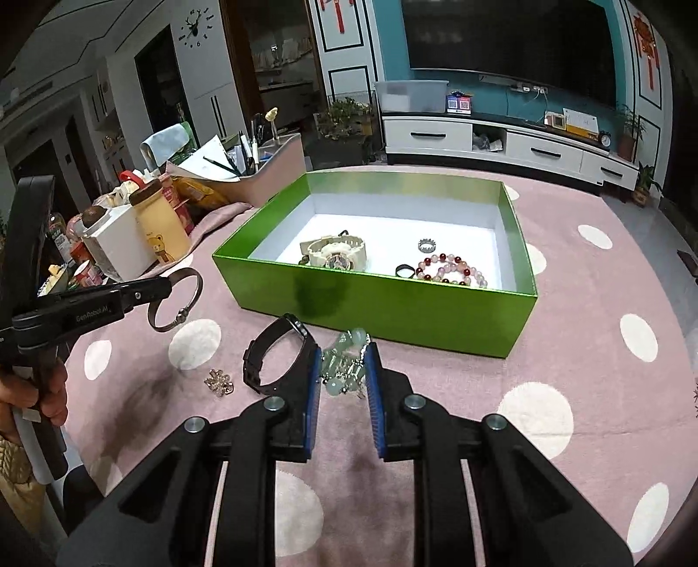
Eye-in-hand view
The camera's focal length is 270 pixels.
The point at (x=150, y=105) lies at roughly 234.8 cm from the camera.
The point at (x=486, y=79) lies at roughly 130.6 cm from the camera.
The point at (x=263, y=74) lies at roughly 289.5 cm from the camera.
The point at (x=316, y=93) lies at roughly 315.0 cm from the camera.
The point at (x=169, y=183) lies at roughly 40.1 cm from the camera.
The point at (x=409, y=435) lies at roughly 6.5 cm from the camera.
